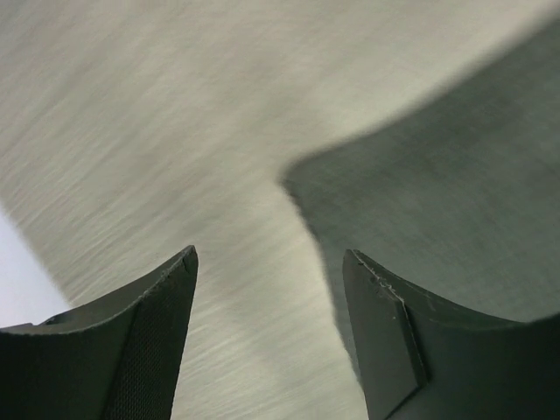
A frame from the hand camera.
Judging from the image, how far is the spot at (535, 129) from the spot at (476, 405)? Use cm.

27.0 cm

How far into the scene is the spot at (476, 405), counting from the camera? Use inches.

2.3 in

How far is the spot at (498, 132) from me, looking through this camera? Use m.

0.262 m

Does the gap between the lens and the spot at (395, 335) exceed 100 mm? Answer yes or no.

no

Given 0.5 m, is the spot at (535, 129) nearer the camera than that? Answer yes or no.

yes

